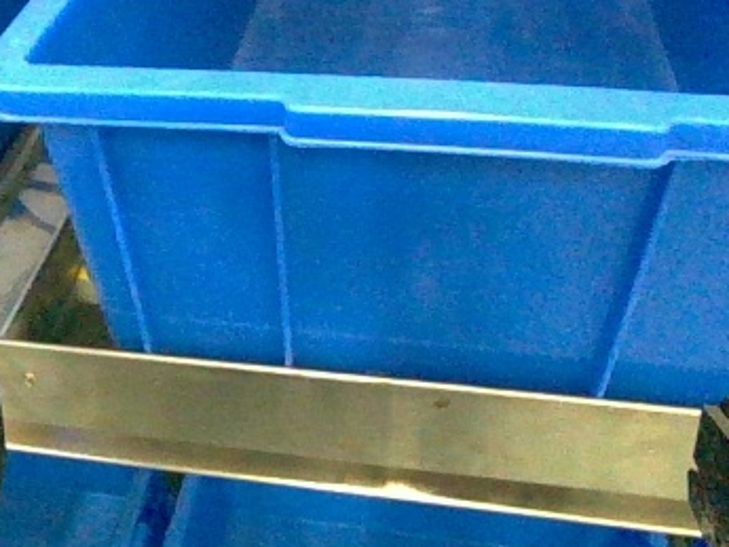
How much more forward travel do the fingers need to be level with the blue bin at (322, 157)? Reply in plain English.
The axial distance from the jaws to the blue bin at (322, 157) is 20.2 centimetres.
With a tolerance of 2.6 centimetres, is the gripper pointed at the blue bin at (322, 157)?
Nope
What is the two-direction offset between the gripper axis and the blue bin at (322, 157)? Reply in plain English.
Aligning the claw with the blue bin at (322, 157) in gripper coordinates takes 0.8 centimetres right and 5.9 centimetres down.
